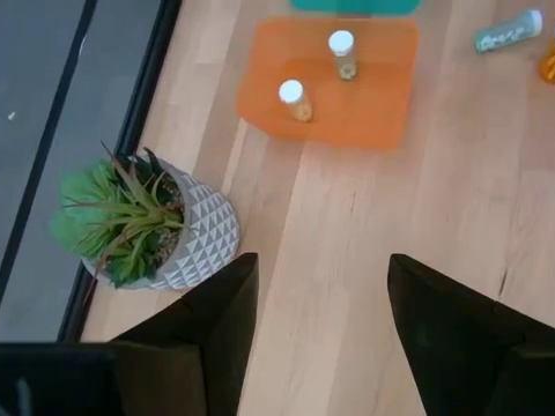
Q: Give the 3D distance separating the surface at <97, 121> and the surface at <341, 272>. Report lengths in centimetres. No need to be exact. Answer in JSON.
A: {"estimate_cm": 164}
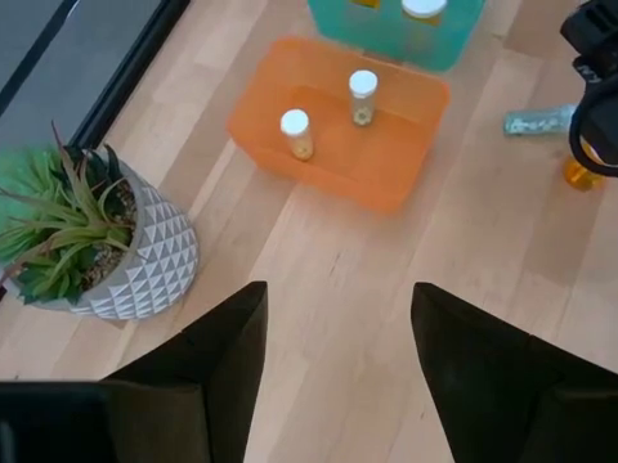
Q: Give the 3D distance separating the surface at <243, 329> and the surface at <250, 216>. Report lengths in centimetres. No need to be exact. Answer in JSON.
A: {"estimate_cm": 37}
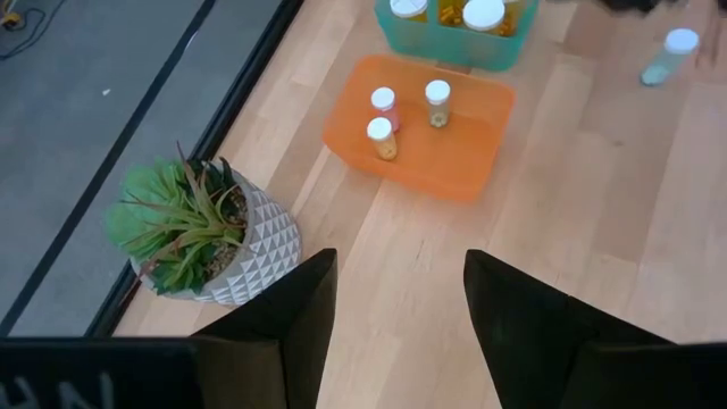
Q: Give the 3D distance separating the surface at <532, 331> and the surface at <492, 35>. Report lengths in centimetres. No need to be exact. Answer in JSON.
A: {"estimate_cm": 42}
